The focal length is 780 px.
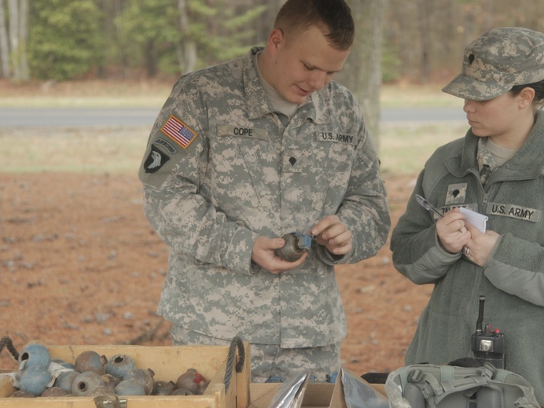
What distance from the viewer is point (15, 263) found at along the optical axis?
7447 mm

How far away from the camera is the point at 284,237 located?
2439 millimetres

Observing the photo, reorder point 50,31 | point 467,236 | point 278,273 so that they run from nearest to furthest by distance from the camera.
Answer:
point 467,236, point 278,273, point 50,31

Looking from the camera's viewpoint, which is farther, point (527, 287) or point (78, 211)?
point (78, 211)

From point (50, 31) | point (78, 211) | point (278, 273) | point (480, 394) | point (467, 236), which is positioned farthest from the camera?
point (50, 31)

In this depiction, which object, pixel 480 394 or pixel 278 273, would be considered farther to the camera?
pixel 278 273

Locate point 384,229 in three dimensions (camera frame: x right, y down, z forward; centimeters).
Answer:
(40, 9, 274)

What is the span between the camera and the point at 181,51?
81.3ft

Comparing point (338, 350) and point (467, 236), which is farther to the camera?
point (338, 350)

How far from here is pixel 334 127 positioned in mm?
2735

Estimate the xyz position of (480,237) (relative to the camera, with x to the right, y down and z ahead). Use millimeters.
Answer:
(600, 97, 2224)

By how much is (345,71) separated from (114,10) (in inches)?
773

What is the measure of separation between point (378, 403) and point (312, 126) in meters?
1.05

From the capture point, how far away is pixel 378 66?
8.67 meters

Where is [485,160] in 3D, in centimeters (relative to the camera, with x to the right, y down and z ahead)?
(65, -13, 237)

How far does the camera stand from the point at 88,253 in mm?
7884

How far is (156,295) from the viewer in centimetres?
689

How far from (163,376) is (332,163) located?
39.0 inches

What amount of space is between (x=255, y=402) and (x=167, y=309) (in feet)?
2.16

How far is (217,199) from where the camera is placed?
2.67m

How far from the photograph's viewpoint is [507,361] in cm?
224

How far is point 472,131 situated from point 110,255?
19.5ft

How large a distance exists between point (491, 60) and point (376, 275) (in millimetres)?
5471
